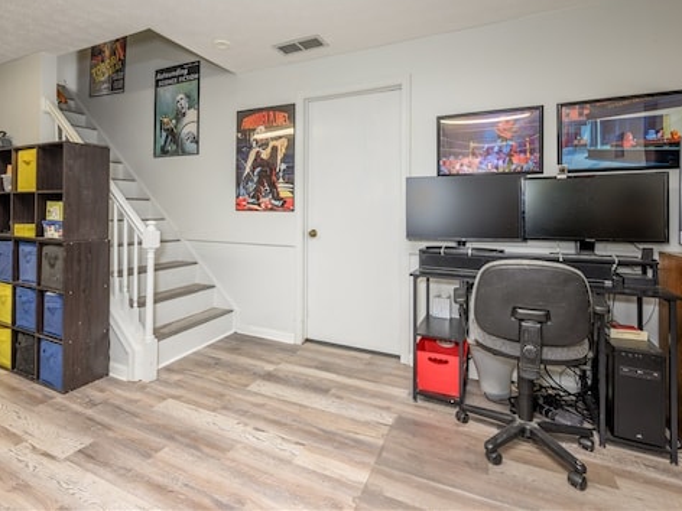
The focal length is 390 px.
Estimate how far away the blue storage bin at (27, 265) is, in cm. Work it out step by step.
Edge pixels: (27, 241), (27, 282)
Physical span ≈ 28.8 cm
Apparent span = 282 − 241 = 41 px
Depth = focal length × physical span ÷ apparent span = 390 × 28.8 ÷ 41 = 274.0 cm
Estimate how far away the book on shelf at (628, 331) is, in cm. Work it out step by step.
Edge pixels: (608, 329), (647, 333)
Physical span ≈ 21.5 cm
Apparent span = √((647 − 608)² + (333 − 329)²) = 39 px
Depth = focal length × physical span ÷ apparent span = 390 × 21.5 ÷ 39 = 215.0 cm
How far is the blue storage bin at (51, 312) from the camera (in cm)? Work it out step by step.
Edge pixels: (52, 292), (52, 336)
Physical span ≈ 28.9 cm
Apparent span = 336 − 292 = 44 px
Depth = focal length × physical span ÷ apparent span = 390 × 28.9 ÷ 44 = 256.2 cm
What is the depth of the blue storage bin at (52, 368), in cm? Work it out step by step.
Edge pixels: (50, 340), (50, 387)
Physical span ≈ 30.5 cm
Apparent span = 387 − 340 = 47 px
Depth = focal length × physical span ÷ apparent span = 390 × 30.5 ÷ 47 = 253.1 cm
